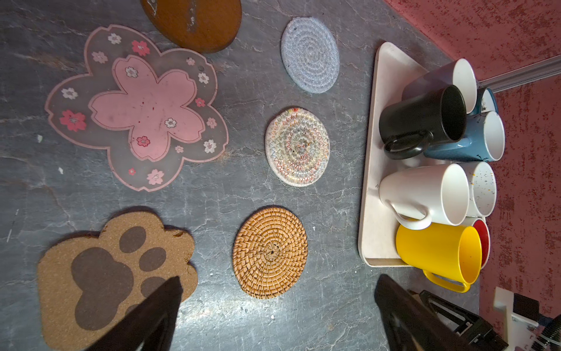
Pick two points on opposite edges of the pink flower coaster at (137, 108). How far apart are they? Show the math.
Actual size ~ 13.6 cm
Opposite edges: (108, 156), (190, 50)
Apparent size = sqrt((190 - 108)**2 + (156 - 50)**2) = 134 px
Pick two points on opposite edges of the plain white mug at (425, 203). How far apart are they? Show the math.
Actual size ~ 8.5 cm
Opposite edges: (421, 167), (428, 226)
Apparent size = sqrt((428 - 421)**2 + (226 - 167)**2) = 59 px
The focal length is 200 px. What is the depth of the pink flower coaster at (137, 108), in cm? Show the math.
Depth = focal length * actual size / apparent size = 200 * 13.6 / 134 = 20.3 cm
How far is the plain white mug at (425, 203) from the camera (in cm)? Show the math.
Depth = focal length * actual size / apparent size = 200 * 8.5 / 59 = 28.8 cm
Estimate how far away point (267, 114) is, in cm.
26.8
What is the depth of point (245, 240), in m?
0.242
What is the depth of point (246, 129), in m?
0.254
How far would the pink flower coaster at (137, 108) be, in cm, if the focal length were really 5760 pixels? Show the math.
Depth = focal length * actual size / apparent size = 5760 * 13.6 / 134 = 584.6 cm
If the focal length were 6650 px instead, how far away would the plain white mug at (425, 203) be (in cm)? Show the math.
Depth = focal length * actual size / apparent size = 6650 * 8.5 / 59 = 958.1 cm
